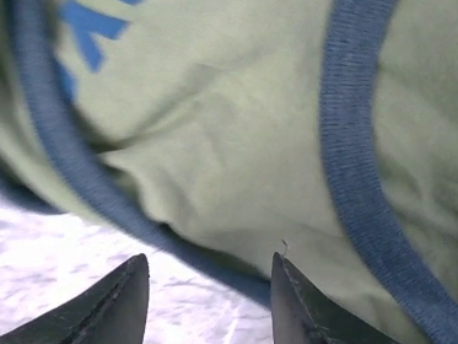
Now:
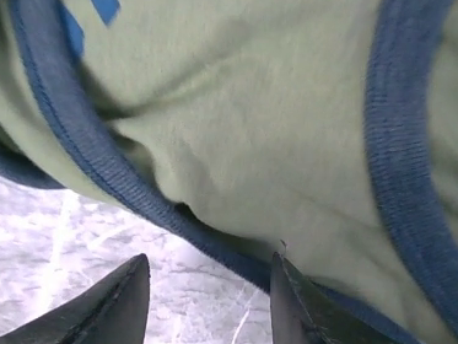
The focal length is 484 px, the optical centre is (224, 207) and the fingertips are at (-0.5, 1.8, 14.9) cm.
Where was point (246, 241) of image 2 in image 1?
[225, 255]
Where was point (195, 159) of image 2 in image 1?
[174, 182]
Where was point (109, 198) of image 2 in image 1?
[104, 220]
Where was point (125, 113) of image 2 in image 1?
[114, 146]
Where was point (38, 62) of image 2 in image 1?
[38, 107]
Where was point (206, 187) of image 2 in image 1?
[186, 207]
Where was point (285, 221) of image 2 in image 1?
[258, 235]
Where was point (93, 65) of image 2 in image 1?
[84, 107]
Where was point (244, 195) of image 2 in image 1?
[220, 214]
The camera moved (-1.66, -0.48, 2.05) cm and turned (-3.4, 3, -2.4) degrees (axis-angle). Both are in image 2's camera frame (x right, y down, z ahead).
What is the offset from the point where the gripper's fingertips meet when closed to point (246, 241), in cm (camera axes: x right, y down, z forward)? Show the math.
Match in image 1: (225, 255)
Lens distortion: small
Corrected for the turn = (225, 255) rotated by (3.4, -3, 2.4) degrees = (198, 226)
Shift in x = 198 − 246 = -48 px
Pixels from centre = 198 − 224 = -26 px
Depth = (focal length × move right − pixels from centre × move ahead) ÷ shift = (484 × (-1.66) − (-26) × 2.05) ÷ (-48) = (-803.44 − (-53.3)) ÷ (-48) = -750.14 ÷ (-48) = 15.6 cm
Right of the camera = (x − centre x) × depth ÷ focal length = (246 − 224) × 15.6 ÷ 484 = 0.7 cm
Down from the camera = (y − centre y) × depth ÷ focal length = (241 − 207) × 15.6 ÷ 484 = 1.1 cm
From the fingertips = (right, down, depth) − fingertips = (0.7, 1.1, 15.6) − (-0.5, 1.8, 14.9) = (1.2, -0.7, 0.7) cm
Would the fingertips close on that exact spot? maybe
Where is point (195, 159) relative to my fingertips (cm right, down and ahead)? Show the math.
Match in image 1: (174, 182)
Lens distortion: small
Corrected for the turn = (174, 182) rotated by (3.4, -3, 2.4) degrees = (150, 150)
Shift in x = 150 − 195 = -45 px
Pixels from centre = 150 − 224 = -74 px
Depth = (focal length × move right − pixels from centre × move ahead) ÷ shift = (484 × (-1.66) − (-74) × 2.05) ÷ (-45) = (-803.44 − (-151.7)) ÷ (-45) = -651.74 ÷ (-45) = 14.5 cm
Right of the camera = (x − centre x) × depth ÷ focal length = (195 − 224) × 14.5 ÷ 484 = -0.9 cm
Down from the camera = (y − centre y) × depth ÷ focal length = (159 − 207) × 14.5 ÷ 484 = -1.4 cm
From the fingertips = (right, down, depth) − fingertips = (-0.9, -1.4, 14.5) − (-0.5, 1.8, 14.9) = (-0.4, -3.2, -0.4) cm
Would the fingertips close on that exact spot? no
